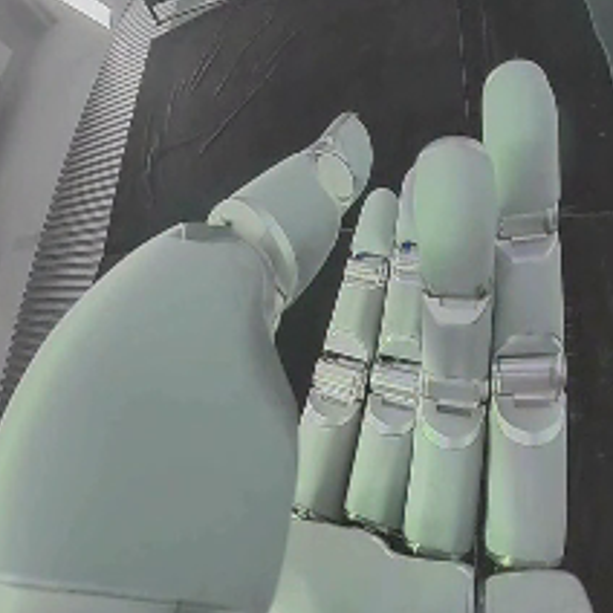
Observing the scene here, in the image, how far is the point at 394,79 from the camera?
85.7 cm

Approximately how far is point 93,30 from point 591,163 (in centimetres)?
213.2

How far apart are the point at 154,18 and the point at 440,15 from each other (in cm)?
118.6

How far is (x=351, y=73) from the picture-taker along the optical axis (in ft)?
2.99

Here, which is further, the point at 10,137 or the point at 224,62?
the point at 10,137

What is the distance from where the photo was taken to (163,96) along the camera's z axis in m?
1.21

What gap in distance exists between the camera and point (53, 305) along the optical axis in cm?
114.9

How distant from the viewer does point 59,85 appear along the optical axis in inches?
62.05

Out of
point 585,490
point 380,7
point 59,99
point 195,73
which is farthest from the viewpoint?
point 59,99

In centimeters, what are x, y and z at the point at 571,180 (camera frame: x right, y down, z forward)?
(51.5, -18.8, 65.8)

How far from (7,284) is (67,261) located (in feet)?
1.31

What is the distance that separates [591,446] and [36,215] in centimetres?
181.5

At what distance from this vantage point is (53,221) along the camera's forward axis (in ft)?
4.21

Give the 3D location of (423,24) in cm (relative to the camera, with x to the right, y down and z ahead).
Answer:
(30.0, -55.4, 86.4)

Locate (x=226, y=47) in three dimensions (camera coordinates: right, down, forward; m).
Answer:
(-0.246, -0.667, 1.142)

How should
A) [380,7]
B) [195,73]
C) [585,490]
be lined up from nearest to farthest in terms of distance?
1. [585,490]
2. [380,7]
3. [195,73]

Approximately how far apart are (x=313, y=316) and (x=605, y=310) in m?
0.55

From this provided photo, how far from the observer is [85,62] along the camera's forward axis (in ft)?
5.16

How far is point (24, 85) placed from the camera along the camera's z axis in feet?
5.42

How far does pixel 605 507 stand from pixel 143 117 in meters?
1.50

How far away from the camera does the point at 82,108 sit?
1.45m

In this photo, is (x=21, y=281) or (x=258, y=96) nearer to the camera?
(x=258, y=96)

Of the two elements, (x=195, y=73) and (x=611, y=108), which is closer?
(x=611, y=108)
